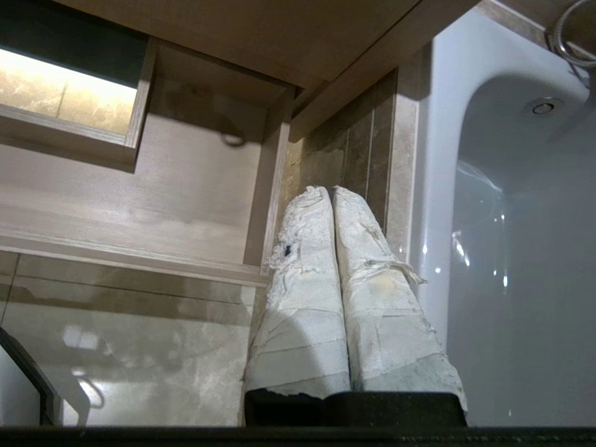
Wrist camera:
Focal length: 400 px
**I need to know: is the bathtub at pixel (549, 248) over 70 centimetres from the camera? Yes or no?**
Yes.

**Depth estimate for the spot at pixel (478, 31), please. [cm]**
71.8 centimetres or so.

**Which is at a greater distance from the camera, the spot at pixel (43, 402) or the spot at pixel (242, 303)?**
The spot at pixel (242, 303) is the farther one.

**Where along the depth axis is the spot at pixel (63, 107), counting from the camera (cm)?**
It's roughly 76.2 centimetres from the lens.

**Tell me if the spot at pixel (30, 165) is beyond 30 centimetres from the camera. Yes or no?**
Yes.

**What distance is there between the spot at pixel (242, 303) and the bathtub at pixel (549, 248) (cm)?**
The distance is about 84.5 centimetres.

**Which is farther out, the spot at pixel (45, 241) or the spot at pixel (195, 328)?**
The spot at pixel (195, 328) sits farther back.

